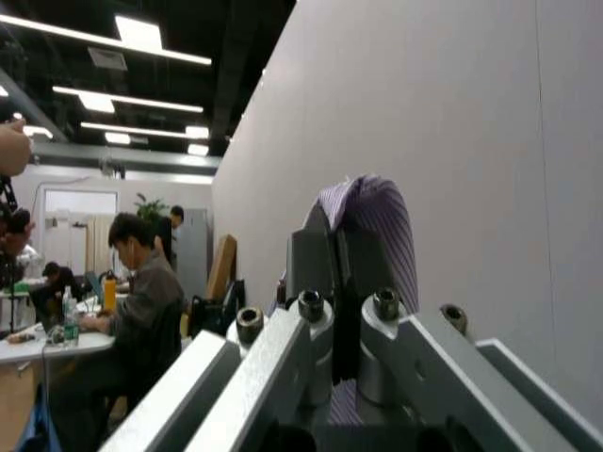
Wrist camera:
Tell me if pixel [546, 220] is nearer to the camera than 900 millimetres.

yes

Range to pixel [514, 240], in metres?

Looks like 0.595 metres.

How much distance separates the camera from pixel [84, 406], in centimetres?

Its depth is about 175.8 centimetres.

